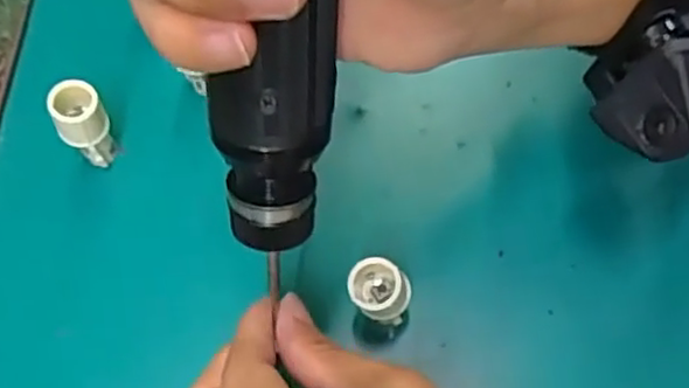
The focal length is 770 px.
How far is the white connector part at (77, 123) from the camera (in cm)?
31.7
